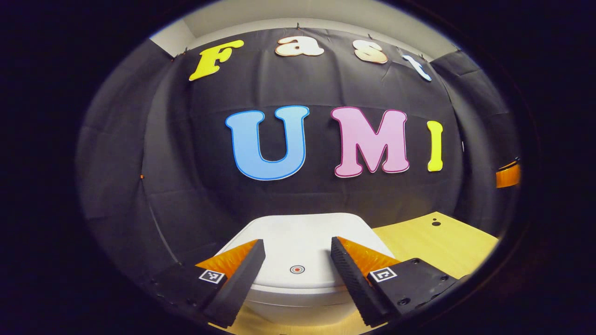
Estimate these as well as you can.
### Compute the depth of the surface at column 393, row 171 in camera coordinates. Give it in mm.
555 mm

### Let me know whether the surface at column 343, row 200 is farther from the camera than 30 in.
no

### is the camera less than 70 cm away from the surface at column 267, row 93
yes

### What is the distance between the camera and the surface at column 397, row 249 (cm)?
41.8 cm

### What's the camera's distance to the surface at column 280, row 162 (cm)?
56.3 cm

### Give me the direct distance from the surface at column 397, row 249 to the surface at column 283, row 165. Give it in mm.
610 mm

